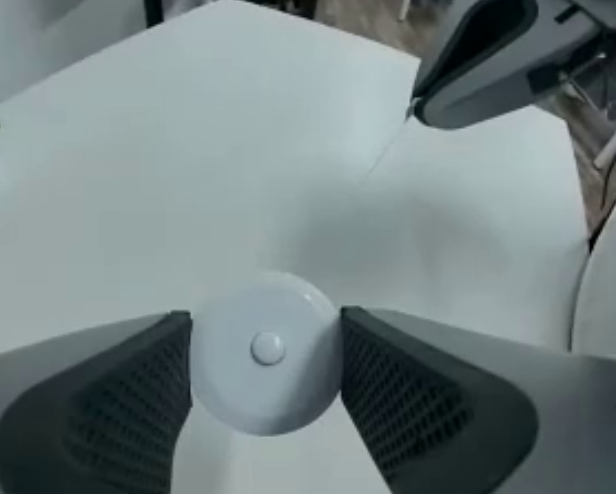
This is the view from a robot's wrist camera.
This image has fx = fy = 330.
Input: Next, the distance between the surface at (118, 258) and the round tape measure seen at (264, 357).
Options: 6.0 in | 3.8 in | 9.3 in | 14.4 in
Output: 6.0 in
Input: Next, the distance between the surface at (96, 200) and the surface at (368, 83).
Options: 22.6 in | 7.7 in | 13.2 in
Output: 13.2 in
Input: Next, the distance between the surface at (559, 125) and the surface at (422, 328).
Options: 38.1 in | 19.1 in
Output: 19.1 in
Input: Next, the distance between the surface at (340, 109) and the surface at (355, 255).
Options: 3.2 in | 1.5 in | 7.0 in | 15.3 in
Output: 7.0 in
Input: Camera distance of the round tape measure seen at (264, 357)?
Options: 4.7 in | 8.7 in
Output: 4.7 in
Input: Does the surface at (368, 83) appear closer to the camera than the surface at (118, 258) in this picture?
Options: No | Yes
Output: No
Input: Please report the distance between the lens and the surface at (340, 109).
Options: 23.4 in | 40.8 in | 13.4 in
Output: 13.4 in
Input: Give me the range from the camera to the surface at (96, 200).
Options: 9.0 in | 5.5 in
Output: 9.0 in
